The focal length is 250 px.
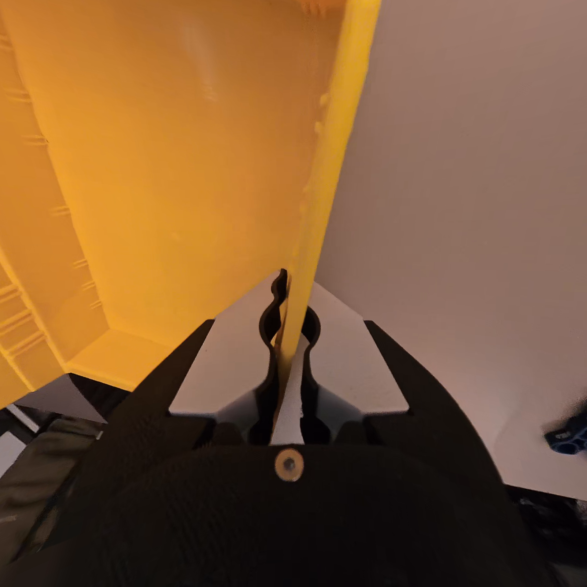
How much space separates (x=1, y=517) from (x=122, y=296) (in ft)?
1.64

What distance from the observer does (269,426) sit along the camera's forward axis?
16.2cm

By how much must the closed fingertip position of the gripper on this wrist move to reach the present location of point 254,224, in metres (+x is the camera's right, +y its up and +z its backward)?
(-0.024, 0.033, -0.010)

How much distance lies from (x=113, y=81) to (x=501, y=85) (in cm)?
19.7

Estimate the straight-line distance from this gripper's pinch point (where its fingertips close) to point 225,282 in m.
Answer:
0.07

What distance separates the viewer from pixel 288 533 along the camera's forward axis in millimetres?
42

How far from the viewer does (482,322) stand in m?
0.20

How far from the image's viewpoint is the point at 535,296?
176mm

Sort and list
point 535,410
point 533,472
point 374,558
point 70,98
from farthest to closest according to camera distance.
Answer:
point 533,472
point 535,410
point 70,98
point 374,558

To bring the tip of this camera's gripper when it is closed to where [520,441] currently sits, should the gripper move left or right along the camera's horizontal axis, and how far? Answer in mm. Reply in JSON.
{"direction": "right", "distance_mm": 253}

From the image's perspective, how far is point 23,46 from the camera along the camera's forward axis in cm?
13.3

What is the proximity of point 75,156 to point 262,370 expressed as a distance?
195mm

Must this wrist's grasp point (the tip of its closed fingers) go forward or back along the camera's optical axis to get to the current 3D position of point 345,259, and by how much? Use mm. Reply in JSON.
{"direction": "forward", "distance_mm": 26}

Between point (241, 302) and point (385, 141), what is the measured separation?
0.378ft

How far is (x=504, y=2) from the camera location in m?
0.10

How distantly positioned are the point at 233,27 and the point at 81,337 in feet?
0.81

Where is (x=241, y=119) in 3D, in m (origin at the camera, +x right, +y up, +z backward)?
(-0.028, 0.094, -0.133)

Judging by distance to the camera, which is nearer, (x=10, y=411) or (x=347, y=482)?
(x=347, y=482)

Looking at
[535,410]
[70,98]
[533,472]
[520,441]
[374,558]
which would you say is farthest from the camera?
[533,472]

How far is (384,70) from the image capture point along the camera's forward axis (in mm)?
117

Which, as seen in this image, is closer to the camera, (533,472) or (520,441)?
(520,441)

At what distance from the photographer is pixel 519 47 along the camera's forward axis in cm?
10.6

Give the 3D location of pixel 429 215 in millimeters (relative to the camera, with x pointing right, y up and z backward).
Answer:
(84, 48, -151)

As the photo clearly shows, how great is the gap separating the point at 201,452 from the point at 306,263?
6.1 centimetres

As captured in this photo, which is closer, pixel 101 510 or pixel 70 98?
pixel 101 510

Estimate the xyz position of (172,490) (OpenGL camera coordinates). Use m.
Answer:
(-0.023, -0.037, -0.047)

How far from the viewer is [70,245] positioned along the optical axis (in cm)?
18.9
